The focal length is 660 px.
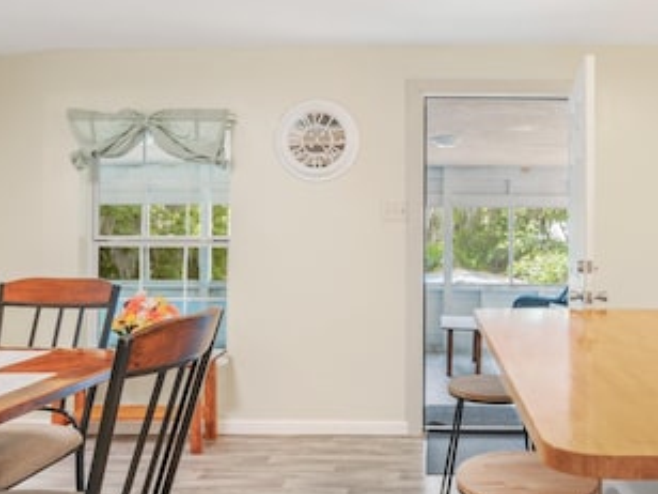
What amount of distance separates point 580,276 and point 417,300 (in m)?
1.25

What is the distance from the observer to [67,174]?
4.39 metres

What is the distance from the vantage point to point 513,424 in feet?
13.7

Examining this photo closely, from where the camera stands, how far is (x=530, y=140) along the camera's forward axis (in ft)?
20.7

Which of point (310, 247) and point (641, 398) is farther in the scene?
point (310, 247)

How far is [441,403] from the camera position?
5.15 meters

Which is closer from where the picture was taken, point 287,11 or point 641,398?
point 641,398

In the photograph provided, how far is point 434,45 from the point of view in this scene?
3.82m

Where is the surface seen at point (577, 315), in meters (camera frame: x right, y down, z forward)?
(0.97, 0.27, 2.45)

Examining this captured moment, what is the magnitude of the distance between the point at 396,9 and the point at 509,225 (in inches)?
191

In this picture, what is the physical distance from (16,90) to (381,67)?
2.28 metres

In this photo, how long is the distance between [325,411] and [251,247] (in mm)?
1079

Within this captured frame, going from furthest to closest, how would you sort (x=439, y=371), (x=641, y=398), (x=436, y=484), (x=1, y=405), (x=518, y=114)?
1. (x=439, y=371)
2. (x=518, y=114)
3. (x=436, y=484)
4. (x=1, y=405)
5. (x=641, y=398)

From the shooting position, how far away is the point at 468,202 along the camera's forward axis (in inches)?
302

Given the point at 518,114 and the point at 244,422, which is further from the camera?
the point at 518,114

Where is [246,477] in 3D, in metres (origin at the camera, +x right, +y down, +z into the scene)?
(-0.37, 1.13, 3.45)

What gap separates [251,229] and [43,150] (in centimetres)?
138

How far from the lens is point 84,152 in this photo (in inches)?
169

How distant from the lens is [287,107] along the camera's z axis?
13.3 feet

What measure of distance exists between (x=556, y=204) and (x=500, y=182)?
71cm

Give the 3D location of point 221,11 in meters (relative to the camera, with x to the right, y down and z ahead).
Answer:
(-0.52, -1.18, 3.39)

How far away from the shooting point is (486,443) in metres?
3.78

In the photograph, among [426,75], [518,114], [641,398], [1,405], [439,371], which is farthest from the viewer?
[439,371]
